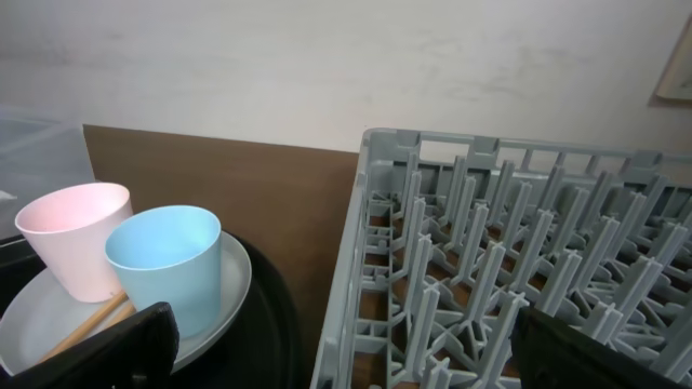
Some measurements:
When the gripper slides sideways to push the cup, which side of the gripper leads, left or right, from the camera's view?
left
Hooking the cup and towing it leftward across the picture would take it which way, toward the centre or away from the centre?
away from the centre
